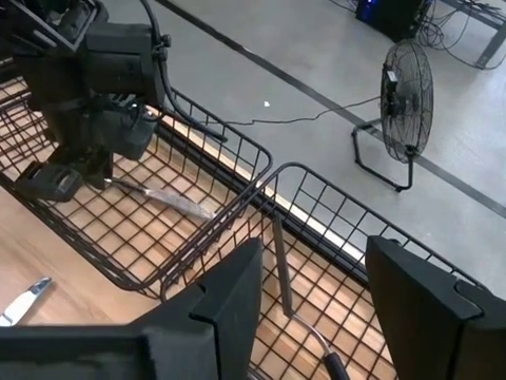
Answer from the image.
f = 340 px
- Does the silver knife @ x=14, y=312 lie closer than 33 cm to the tips of the claw? Write 1 for yes and 0 for no.
= 0
- Does the basket @ x=345, y=312 lie closer than 60 cm to the tips of the claw? Write 1 for yes and 0 for no.
= 1
- Does the silver metal utensil @ x=164, y=195 lie closer than 23 cm to the tips of the claw? Write 1 for yes and 0 for no.
= 0
